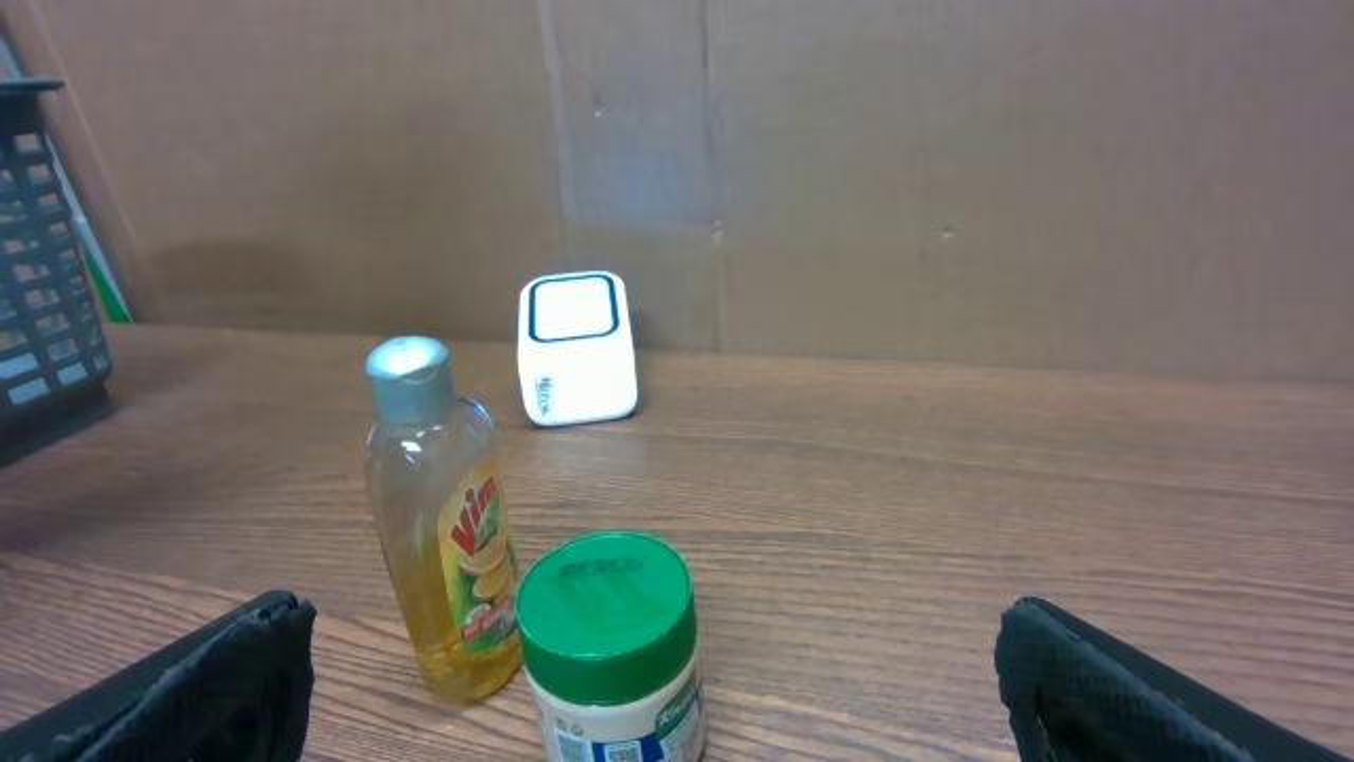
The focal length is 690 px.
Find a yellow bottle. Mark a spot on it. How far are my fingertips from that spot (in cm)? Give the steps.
Where the fingertips would meet: pixel (669, 629), depth ≈ 9.5 cm
Yellow bottle: pixel (434, 485), depth ≈ 26.8 cm
Forward = object depth - fingertip depth = 26.8 - 9.5 = 17.3 cm
Right of the fingertips ≈ -9.2 cm
Down from the fingertips ≈ 0.7 cm
Distance = √(forward² + right² + down²) = √(17.3² + (-9.2)² + 0.7²) = 19.6 cm
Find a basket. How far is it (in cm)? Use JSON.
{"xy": [53, 348], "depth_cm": 56.5}
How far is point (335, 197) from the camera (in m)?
0.727
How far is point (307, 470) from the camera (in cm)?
50.9
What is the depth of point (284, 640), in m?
0.089
